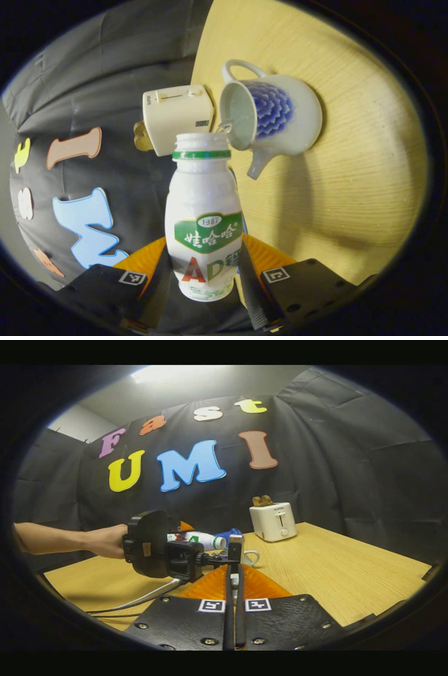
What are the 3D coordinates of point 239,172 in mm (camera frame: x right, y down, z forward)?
(31, 9, 308)

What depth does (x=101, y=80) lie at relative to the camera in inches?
14.48

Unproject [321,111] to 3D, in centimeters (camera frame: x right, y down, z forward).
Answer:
(9.5, -6.0, 11.1)

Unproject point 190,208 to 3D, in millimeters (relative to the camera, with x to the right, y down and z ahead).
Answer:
(-20, 27, 85)

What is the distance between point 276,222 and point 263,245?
5.05 inches

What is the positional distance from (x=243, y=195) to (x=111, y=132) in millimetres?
516

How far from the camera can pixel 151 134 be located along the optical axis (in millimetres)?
326

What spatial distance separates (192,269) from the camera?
0.286 feet

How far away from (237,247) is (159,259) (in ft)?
0.195

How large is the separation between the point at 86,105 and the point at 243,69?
26.38 inches

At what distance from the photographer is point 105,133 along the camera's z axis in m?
0.422

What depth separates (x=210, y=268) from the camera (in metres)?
0.088

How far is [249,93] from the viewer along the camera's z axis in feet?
0.340

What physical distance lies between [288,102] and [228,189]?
0.094 meters

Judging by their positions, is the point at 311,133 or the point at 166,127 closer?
the point at 311,133

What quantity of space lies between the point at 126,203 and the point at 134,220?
0.069m

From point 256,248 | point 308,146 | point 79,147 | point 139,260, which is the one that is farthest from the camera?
point 79,147

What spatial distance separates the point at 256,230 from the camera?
27.8 centimetres

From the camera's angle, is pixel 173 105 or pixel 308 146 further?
pixel 173 105

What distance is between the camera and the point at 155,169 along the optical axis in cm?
46.8

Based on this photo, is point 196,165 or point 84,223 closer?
point 196,165

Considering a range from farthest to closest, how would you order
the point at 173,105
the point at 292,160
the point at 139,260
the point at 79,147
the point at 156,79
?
the point at 156,79 → the point at 79,147 → the point at 173,105 → the point at 292,160 → the point at 139,260

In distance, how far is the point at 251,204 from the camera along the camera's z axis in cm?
28.4
